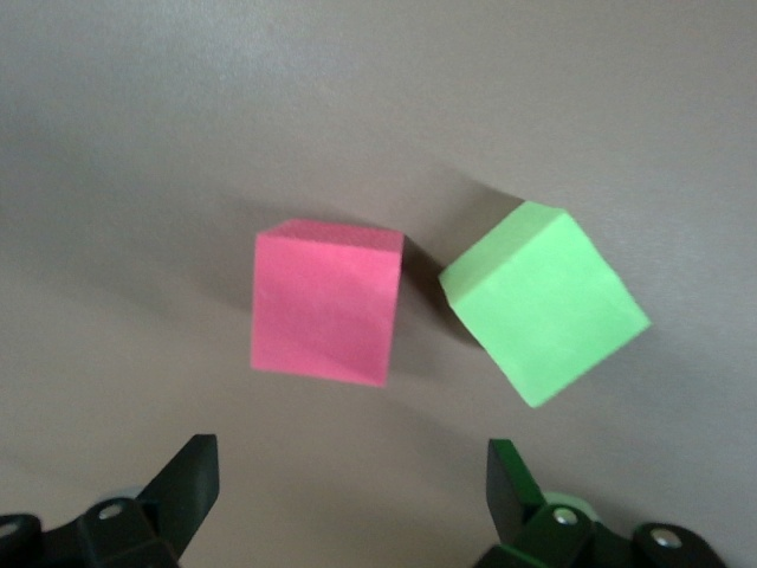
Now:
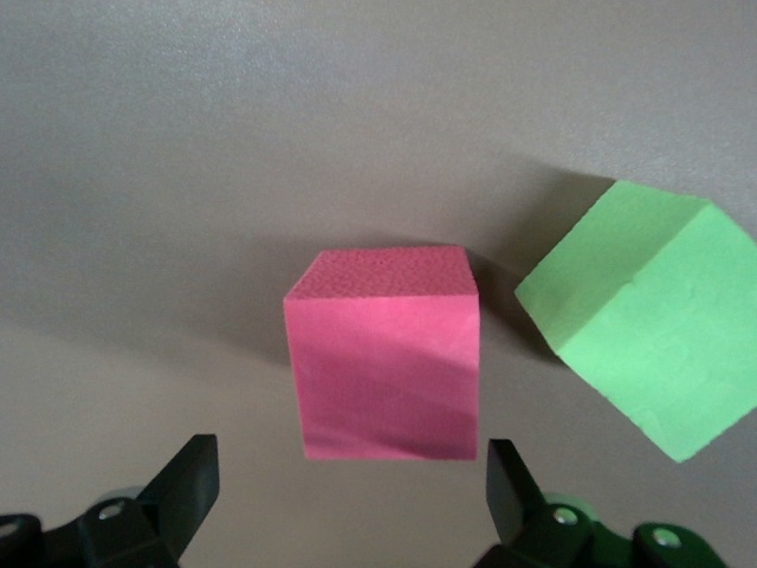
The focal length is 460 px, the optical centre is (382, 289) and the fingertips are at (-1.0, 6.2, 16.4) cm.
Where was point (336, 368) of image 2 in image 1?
[288, 294]
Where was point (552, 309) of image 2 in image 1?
[458, 282]
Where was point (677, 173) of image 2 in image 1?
[570, 203]
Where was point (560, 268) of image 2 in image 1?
[470, 256]
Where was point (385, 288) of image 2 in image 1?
[333, 240]
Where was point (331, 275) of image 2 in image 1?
[296, 229]
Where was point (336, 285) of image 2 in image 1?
[298, 234]
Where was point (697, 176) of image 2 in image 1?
[584, 208]
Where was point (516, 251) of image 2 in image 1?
[444, 244]
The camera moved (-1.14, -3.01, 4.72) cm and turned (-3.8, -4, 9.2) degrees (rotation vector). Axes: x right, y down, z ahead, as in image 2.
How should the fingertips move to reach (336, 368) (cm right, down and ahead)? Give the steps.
In image 1: (288, 294)
Lens distortion: small
Corrected for the turn = (288, 294) rotated by (3.8, 4, -9.2) degrees = (320, 276)
Parallax in y = 276 − 368 = -92 px
Pixels from centre = 276 − 289 = -13 px
Depth = (focal length × move down − pixels from centre × move ahead) ÷ parallax = (460 × (-3.01) − (-13) × 4.72) ÷ (-92) = (-1384.6 − (-61.36)) ÷ (-92) = -1323.24 ÷ (-92) = 14.4 cm
Right of the camera = (x − centre x) × depth ÷ focal length = (336 − 382) × 14.4 ÷ 460 = -1.4 cm
Down from the camera = (y − centre y) × depth ÷ focal length = (368 − 289) × 14.4 ÷ 460 = 2.5 cm
Offset = (right, down, depth) − fingertips = (-1.4, 2.5, 14.4) − (-1.0, 6.2, 16.4) = (-0.4, -3.7, -2.0) cm
If I closed now, would that point be between the fingertips? no
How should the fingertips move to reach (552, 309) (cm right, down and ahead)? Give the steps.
In image 1: (458, 282)
Lens distortion: small
Corrected for the turn = (458, 282) rotated by (3.8, 4, -9.2) degrees = (487, 236)
Parallax in y = 236 − 309 = -73 px
Pixels from centre = 236 − 289 = -53 px
Depth = (focal length × move down − pixels from centre × move ahead) ÷ parallax = (460 × (-3.01) − (-53) × 4.72) ÷ (-73) = (-1384.6 − (-250.16)) ÷ (-73) = -1134.44 ÷ (-73) = 15.5 cm
Right of the camera = (x − centre x) × depth ÷ focal length = (552 − 382) × 15.5 ÷ 460 = 5.7 cm
Down from the camera = (y − centre y) × depth ÷ focal length = (309 − 289) × 15.5 ÷ 460 = 0.7 cm
Offset = (right, down, depth) − fingertips = (5.7, 0.7, 15.5) − (-1.0, 6.2, 16.4) = (6.7, -5.5, -0.9) cm
If I closed now, would that point be between the fingertips? no
